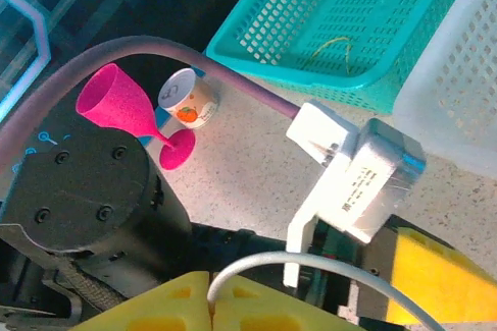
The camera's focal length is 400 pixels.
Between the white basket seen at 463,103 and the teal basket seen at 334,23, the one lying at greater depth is the teal basket.
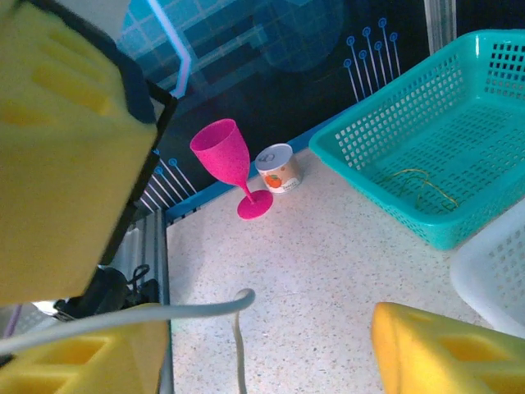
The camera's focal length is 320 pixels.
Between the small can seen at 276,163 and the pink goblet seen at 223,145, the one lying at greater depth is the small can.
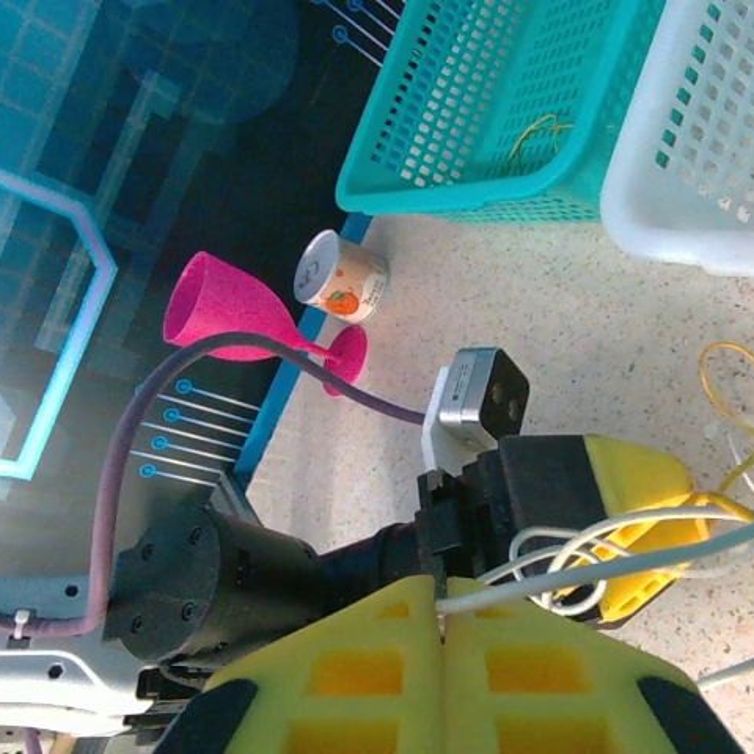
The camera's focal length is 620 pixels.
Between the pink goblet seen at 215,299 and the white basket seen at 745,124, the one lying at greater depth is the pink goblet.
